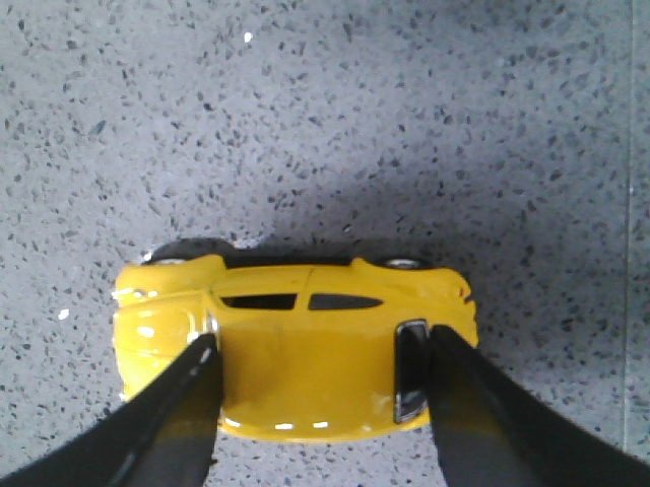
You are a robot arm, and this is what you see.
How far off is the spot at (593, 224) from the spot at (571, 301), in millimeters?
24 mm
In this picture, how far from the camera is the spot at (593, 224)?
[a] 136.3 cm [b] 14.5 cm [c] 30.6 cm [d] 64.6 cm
[b]
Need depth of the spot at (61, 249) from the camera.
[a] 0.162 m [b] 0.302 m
[a]
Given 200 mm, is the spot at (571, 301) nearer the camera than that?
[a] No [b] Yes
[b]
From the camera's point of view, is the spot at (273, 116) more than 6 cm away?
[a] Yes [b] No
[a]
